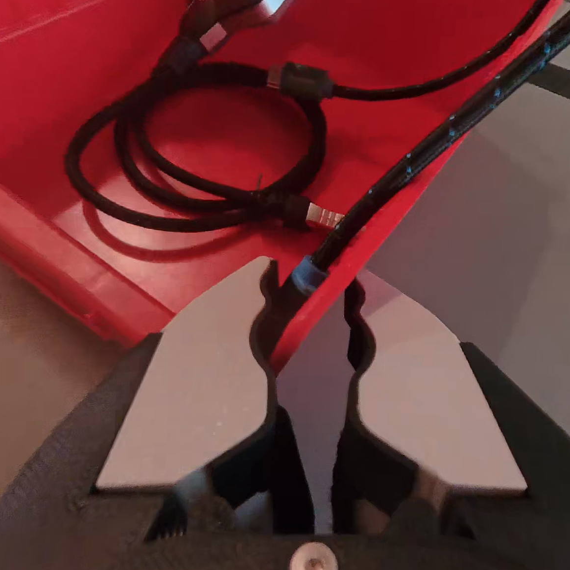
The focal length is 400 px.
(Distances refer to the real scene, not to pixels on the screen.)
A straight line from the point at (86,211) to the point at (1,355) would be 0.079 m long.
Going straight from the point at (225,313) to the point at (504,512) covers 0.072 m.
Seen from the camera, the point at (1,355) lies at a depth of 0.178 m.
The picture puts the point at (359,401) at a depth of 0.076 m.
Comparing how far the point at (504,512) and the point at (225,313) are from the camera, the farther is the point at (225,313).
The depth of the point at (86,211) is 0.213 m.
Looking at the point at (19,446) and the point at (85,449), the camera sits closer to the point at (85,449).
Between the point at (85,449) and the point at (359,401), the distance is 0.049 m.
